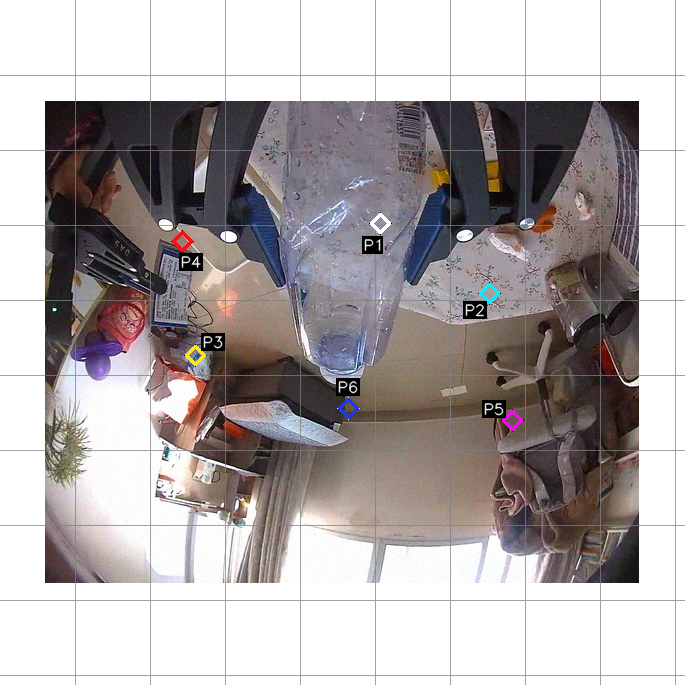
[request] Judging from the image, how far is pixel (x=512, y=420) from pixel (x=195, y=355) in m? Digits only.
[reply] 2.23
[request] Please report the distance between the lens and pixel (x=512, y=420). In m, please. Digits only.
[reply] 1.30
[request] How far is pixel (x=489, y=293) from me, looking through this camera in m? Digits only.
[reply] 0.40
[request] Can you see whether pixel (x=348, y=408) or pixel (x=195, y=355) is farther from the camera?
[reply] pixel (x=348, y=408)
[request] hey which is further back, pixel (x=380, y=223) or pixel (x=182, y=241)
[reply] pixel (x=182, y=241)
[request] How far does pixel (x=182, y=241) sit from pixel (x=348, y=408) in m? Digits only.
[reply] 1.63
